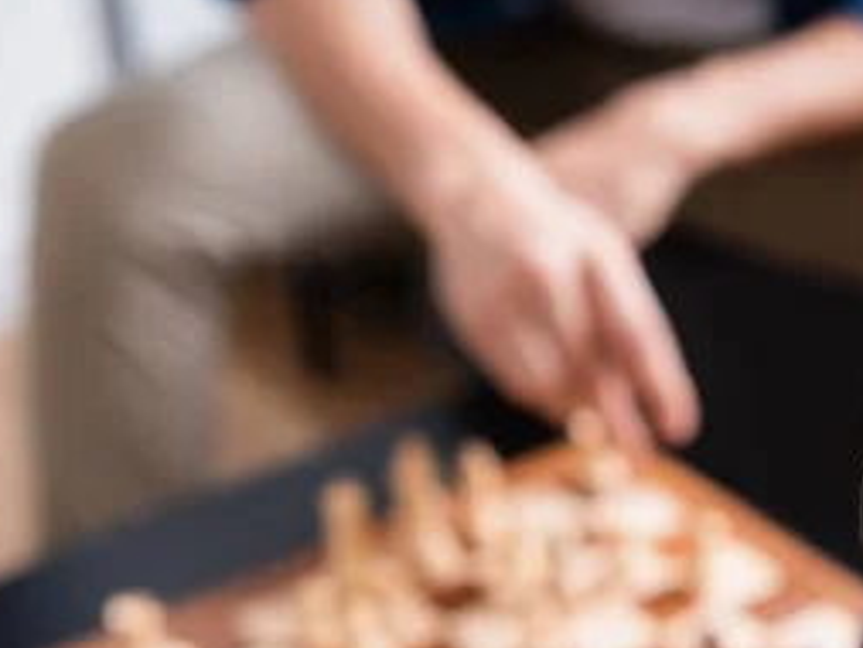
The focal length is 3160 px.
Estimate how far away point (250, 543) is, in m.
1.406
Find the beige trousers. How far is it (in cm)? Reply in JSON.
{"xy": [295, 192], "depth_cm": 169.3}
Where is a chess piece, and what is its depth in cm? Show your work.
Pixel: (424, 516)
Opposite edges: (407, 438), (441, 588)
Size in the image = sqrt((441 - 407)^2 + (588 - 438)^2) = 154 px
True size ≈ 6.6 cm
Distance = focal length * true size / size in the image = 3160 * 6.6 / 154 = 135.4 cm
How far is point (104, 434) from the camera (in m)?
1.672
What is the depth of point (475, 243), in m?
1.383
